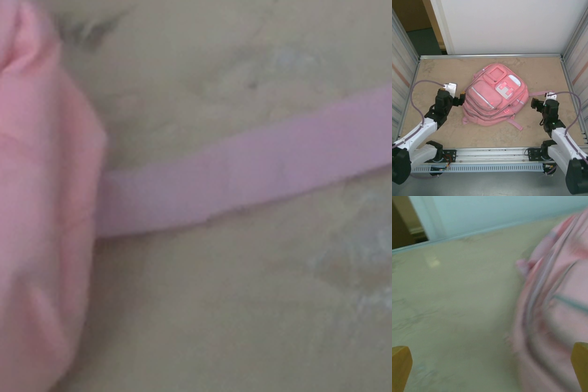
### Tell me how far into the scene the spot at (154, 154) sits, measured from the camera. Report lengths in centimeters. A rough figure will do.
It's 25 centimeters away.

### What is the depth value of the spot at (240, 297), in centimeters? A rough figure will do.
22 centimeters.

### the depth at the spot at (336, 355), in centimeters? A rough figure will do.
It's 20 centimeters away.

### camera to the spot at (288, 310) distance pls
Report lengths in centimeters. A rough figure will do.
It's roughly 21 centimeters from the lens.

